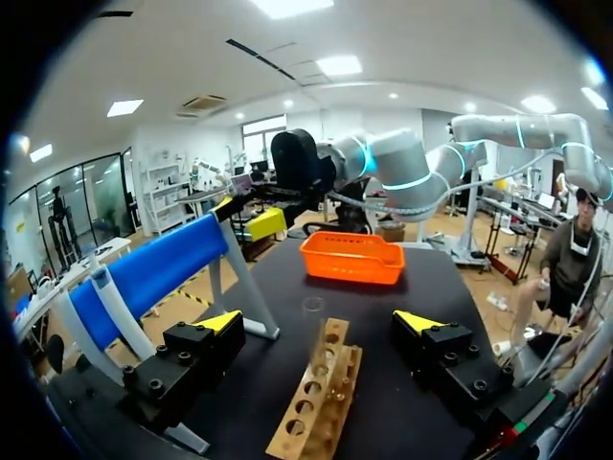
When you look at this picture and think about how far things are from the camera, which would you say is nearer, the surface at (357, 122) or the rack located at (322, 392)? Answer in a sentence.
Comparing the surface at (357, 122) with the rack located at (322, 392), the nearer to the camera is the rack located at (322, 392).
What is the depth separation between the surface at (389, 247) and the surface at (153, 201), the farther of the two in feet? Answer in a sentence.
In this image, the surface at (153, 201) is behind the surface at (389, 247) by roughly 8.2ft.
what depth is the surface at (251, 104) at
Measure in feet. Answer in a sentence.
The surface at (251, 104) appears at a camera distance of 11.8ft.
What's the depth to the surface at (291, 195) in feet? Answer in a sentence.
In camera coordinates, the surface at (291, 195) has a depth of 0.9ft.
